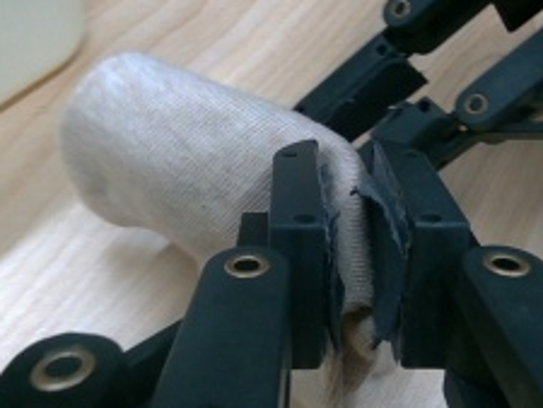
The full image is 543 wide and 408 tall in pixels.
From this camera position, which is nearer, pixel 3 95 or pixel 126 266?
pixel 126 266

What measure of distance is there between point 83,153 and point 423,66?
0.139 meters

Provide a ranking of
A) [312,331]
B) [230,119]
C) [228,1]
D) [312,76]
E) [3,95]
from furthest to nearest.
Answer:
[228,1] → [312,76] → [3,95] → [230,119] → [312,331]

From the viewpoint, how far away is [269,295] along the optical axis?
6.5 centimetres

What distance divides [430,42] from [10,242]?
12.7 cm

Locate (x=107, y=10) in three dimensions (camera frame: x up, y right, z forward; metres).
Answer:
(0.075, -0.063, 0.205)

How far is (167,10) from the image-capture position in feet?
0.680

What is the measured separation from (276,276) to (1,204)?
0.380ft

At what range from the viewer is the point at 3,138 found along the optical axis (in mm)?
167

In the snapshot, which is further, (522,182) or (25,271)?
(522,182)

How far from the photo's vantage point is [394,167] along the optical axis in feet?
0.303

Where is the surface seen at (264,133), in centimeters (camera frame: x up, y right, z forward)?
(1.3, -0.1, 10.0)

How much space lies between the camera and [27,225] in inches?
5.95

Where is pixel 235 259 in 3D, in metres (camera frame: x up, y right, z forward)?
(-0.008, -0.005, 0.073)

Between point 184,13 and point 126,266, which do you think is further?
point 184,13

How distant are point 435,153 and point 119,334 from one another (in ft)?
0.301

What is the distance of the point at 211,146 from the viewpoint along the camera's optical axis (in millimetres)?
101

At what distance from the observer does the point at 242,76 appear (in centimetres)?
19.0

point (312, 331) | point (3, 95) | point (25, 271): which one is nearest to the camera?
point (312, 331)

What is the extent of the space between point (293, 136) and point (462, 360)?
50 millimetres

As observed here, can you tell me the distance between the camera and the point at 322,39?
0.204 m

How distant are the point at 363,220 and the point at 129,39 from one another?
14.0 centimetres

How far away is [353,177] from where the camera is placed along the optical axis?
0.096 m
